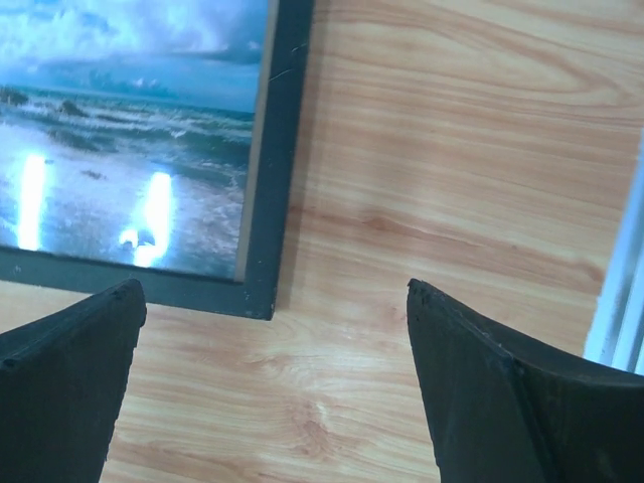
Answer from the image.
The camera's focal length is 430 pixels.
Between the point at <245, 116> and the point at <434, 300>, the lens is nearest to the point at <434, 300>.
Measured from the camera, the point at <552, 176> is 278 mm away.
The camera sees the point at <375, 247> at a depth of 281 mm.
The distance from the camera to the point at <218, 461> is 292 mm.
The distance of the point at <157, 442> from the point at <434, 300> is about 253 mm.
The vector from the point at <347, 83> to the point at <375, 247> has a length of 105 mm.
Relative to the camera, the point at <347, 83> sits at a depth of 271 mm.
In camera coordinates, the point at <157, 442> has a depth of 290 mm.
